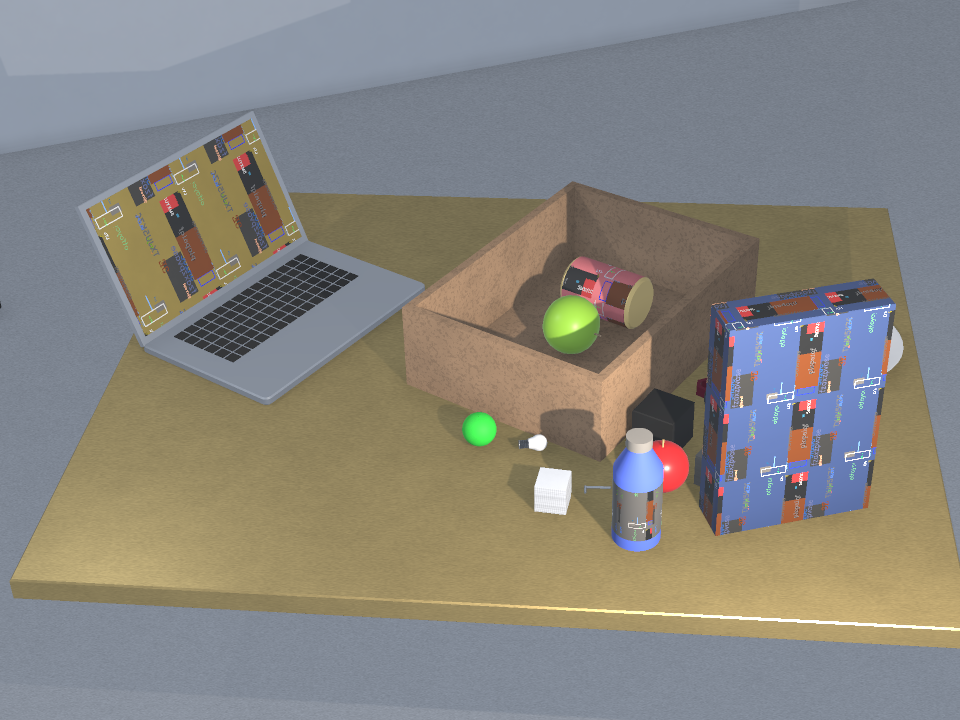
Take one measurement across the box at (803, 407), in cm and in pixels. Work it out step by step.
Real size ≈ 19.9 cm
Edge pixels: (705, 401), (880, 412)
Size in pixels = sqrt((880 - 705)^2 + (412 - 401)^2) = 175 px
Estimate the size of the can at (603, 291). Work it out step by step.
Real size ≈ 12.7 cm
Edge pixels: (562, 278), (650, 307)
Size in pixels = sqrt((650 - 562)^2 + (307 - 278)^2) = 93 px
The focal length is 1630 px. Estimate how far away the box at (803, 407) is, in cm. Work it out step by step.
Distance = focal length * real size / size in pixels = 1630 * 19.9 / 175 = 185.4 cm
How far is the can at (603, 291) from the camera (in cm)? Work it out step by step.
Distance = focal length * real size / size in pixels = 1630 * 12.7 / 93 = 222.6 cm
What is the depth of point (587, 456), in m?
2.013
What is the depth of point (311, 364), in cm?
217.4
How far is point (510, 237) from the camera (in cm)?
222.8
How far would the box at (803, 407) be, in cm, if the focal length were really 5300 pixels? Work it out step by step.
Distance = focal length * real size / size in pixels = 5300 * 19.9 / 175 = 602.7 cm
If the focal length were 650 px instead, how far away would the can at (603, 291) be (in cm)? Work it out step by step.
Distance = focal length * real size / size in pixels = 650 * 12.7 / 93 = 88.8 cm
